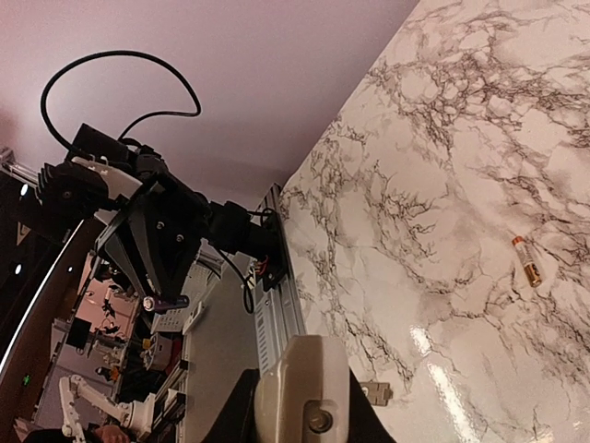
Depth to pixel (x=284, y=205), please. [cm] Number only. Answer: 68.4
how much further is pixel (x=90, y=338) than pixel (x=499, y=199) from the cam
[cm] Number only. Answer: 254.3
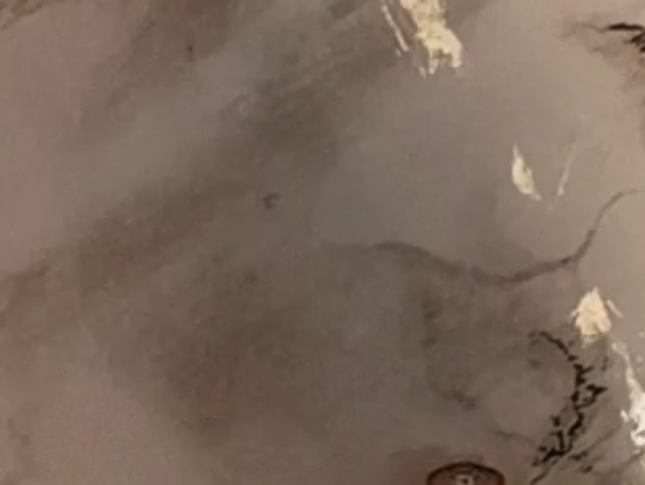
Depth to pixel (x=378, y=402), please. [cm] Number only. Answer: 9.3
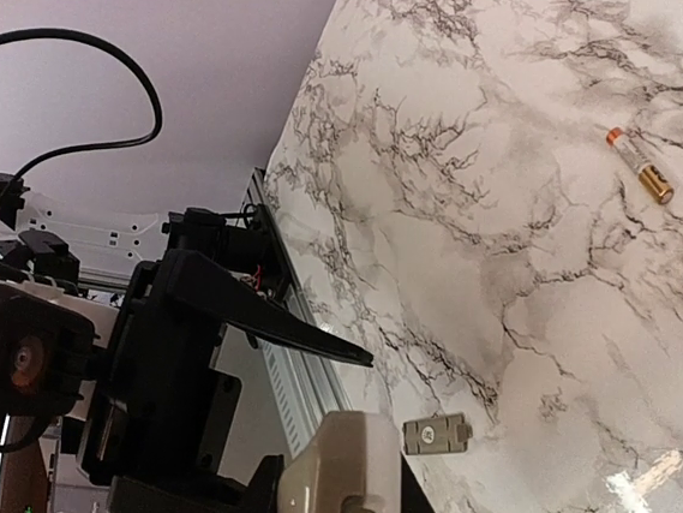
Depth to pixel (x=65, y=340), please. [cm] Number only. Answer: 10.9
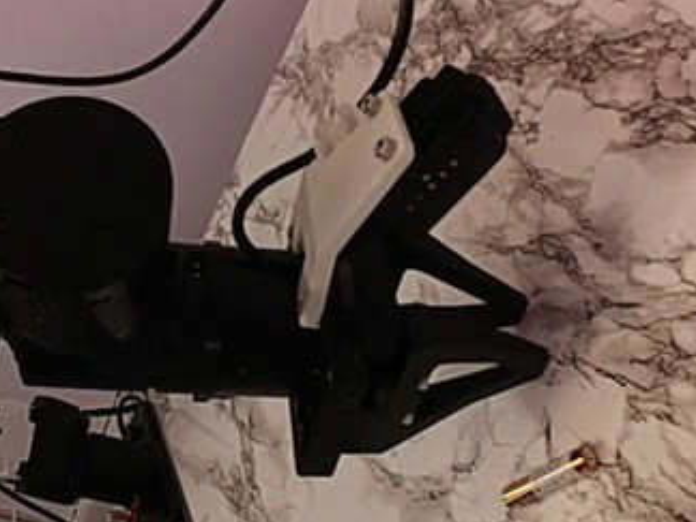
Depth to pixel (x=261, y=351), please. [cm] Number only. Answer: 25.3
